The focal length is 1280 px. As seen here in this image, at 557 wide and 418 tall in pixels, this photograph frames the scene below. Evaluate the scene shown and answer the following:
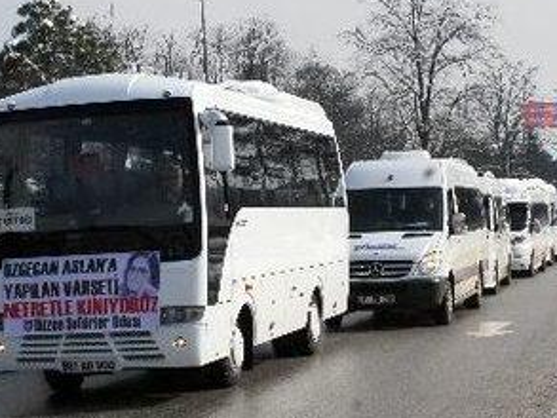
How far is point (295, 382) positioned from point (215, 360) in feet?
3.55

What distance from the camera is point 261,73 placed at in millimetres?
76381

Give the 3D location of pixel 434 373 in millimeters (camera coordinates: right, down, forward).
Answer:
(1688, 1780, 13801)

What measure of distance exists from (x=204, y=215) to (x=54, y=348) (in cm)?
191

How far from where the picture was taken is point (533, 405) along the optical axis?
1122cm

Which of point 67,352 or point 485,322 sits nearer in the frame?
point 67,352

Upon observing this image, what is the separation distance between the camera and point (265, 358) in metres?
16.3

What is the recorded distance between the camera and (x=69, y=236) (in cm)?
1214

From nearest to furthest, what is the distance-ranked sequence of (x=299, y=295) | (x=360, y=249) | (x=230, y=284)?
(x=230, y=284)
(x=299, y=295)
(x=360, y=249)

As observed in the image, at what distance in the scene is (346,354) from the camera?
642 inches

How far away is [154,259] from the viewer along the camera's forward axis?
39.2 ft

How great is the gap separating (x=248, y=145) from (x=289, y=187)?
172 cm

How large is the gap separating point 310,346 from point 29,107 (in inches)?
214

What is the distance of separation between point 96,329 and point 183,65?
56456mm

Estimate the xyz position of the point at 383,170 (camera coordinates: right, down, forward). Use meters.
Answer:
(1.79, -0.67, 21.96)

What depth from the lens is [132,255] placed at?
12.0 metres

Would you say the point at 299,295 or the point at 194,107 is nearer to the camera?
the point at 194,107

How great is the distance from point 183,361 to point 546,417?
11.3 feet

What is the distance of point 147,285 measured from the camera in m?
12.0

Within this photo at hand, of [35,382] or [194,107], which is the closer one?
[194,107]

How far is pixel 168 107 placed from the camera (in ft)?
40.5

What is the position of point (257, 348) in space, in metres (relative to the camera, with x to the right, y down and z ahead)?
(-0.29, 1.92, 17.57)

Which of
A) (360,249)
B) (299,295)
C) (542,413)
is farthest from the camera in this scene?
(360,249)
